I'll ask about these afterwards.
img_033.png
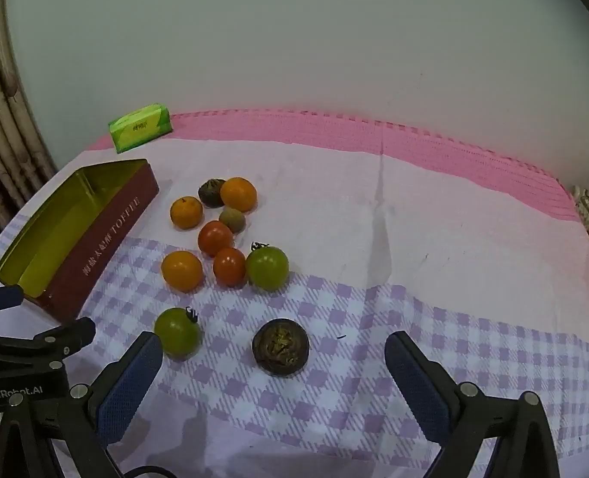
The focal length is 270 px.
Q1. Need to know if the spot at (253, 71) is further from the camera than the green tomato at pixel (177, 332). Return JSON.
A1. {"estimate": true}

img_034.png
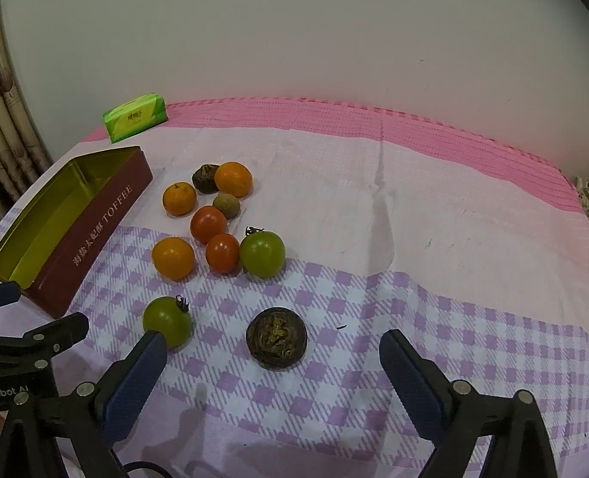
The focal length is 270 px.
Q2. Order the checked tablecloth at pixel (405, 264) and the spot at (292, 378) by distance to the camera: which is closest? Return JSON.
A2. {"estimate": "spot at (292, 378)"}

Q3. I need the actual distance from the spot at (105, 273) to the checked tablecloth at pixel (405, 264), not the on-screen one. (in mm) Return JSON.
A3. {"estimate_mm": 281}

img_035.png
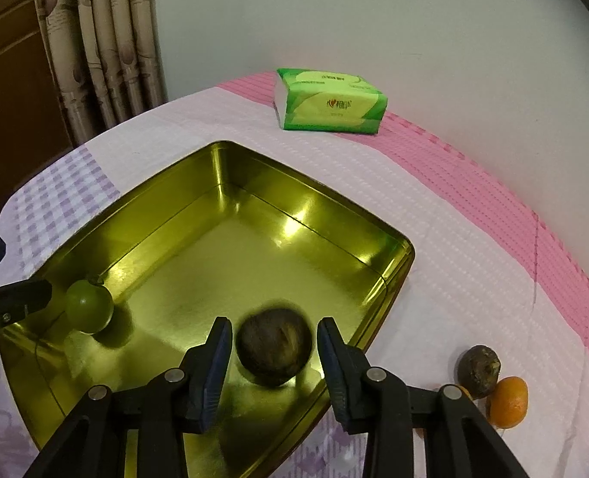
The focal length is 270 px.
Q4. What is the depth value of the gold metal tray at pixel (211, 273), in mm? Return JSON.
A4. {"estimate_mm": 179}

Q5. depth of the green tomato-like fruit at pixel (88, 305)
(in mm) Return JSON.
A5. {"estimate_mm": 124}

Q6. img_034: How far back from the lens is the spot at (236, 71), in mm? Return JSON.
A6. {"estimate_mm": 474}

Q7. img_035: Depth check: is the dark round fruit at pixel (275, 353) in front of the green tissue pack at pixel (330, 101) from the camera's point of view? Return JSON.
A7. {"estimate": true}

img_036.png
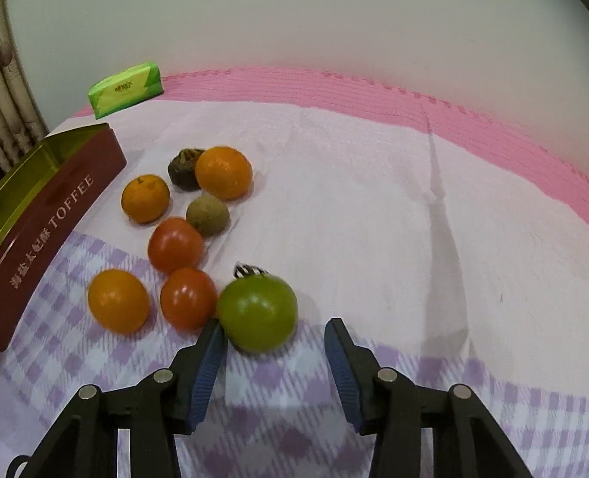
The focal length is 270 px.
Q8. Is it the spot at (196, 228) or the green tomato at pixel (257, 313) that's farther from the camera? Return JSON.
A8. {"estimate": "spot at (196, 228)"}

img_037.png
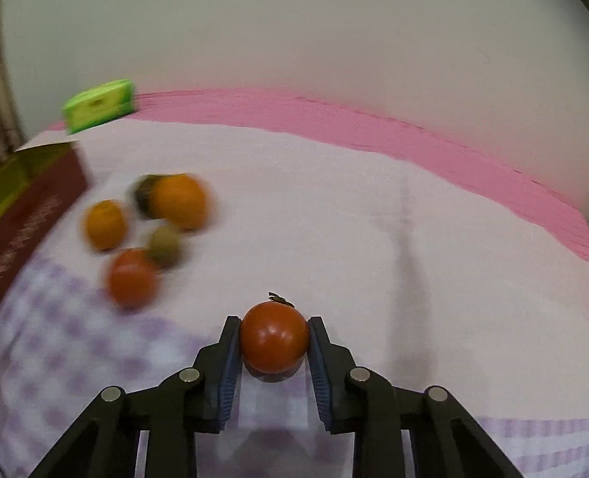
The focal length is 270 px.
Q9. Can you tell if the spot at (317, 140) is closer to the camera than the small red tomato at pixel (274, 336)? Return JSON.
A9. {"estimate": false}

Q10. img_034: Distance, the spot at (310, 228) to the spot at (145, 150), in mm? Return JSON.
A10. {"estimate_mm": 331}

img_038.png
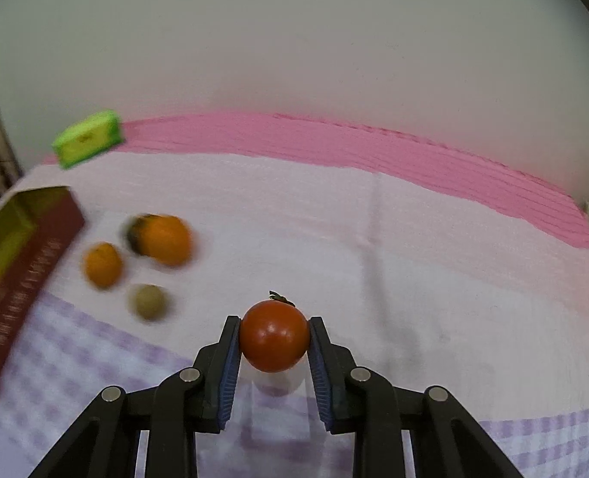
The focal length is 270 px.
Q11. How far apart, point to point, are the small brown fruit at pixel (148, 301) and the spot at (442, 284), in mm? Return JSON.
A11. {"estimate_mm": 207}

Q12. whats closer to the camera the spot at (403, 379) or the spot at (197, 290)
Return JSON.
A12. {"estimate": "spot at (403, 379)"}

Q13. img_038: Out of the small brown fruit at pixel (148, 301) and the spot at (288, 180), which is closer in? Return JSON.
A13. {"estimate": "small brown fruit at pixel (148, 301)"}

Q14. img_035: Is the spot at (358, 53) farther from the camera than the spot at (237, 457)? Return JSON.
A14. {"estimate": true}

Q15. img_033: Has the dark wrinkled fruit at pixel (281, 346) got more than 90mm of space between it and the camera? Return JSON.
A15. {"estimate": true}

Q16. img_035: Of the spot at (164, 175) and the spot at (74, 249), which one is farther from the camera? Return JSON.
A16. {"estimate": "spot at (164, 175)"}

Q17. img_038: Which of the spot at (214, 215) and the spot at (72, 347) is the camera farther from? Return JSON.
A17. {"estimate": "spot at (214, 215)"}

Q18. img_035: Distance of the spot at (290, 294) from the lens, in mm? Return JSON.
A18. {"estimate_mm": 177}

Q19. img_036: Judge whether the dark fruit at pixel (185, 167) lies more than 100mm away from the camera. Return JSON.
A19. {"estimate": true}

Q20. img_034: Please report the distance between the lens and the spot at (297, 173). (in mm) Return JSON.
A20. {"estimate_mm": 307}

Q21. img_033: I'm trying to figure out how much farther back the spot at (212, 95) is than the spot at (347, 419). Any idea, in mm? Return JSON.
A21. {"estimate_mm": 382}

